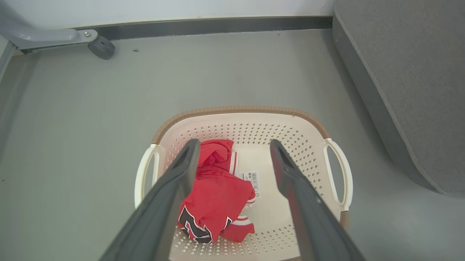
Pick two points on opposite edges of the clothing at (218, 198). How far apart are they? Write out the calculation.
Physical size: about 19.2 cm
Opposite edges: (205, 242), (234, 152)
Apparent size = sqrt((234 - 205)^2 + (242 - 152)^2) = 95 px
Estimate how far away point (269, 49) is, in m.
0.566
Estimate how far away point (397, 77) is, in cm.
35.6
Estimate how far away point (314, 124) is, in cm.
32.0
